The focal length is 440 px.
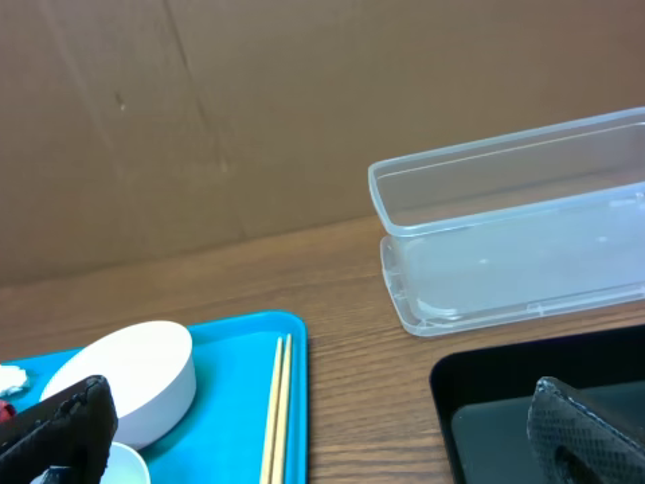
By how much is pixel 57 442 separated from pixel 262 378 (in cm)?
30.9

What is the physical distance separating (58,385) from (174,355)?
3.57 inches

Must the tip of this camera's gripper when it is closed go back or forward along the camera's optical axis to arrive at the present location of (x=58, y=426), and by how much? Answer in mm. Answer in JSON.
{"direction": "back", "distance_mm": 20}

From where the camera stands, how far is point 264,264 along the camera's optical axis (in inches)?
22.61

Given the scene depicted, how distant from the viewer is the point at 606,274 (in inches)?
14.65

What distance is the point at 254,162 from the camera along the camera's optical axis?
0.602 m

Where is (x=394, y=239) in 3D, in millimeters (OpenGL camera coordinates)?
(59, 2, -361)

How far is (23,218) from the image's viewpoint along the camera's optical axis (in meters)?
0.638

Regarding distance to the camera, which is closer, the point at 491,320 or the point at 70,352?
the point at 491,320

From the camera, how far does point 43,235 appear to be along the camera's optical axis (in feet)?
2.141

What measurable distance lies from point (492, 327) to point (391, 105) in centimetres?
32.3

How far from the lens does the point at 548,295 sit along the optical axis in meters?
0.381

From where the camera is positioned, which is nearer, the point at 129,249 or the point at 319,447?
the point at 319,447

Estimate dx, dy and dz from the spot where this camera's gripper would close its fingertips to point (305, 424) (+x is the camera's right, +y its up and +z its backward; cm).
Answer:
(-1.1, -9.1, -20.6)

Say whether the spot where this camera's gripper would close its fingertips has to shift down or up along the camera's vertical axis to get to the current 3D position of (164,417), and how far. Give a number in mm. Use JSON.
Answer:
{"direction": "down", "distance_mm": 96}

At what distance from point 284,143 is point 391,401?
38.0cm

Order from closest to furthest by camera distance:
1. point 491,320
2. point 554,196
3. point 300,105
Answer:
point 491,320
point 554,196
point 300,105

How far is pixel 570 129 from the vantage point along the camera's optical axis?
1.555 feet

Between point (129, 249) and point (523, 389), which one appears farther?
point (129, 249)

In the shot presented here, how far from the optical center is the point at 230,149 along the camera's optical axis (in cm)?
59.4

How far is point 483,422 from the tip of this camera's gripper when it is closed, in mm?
240

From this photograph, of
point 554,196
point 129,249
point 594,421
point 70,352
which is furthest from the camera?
point 129,249

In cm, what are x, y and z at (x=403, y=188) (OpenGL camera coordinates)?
(9.2, 6.0, -49.3)

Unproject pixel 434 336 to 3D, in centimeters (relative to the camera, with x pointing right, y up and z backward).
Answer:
(9.8, -8.2, -38.1)

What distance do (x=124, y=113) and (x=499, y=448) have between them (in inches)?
22.08

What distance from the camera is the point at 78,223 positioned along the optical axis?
643 millimetres

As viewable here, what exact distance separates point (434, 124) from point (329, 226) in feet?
0.659
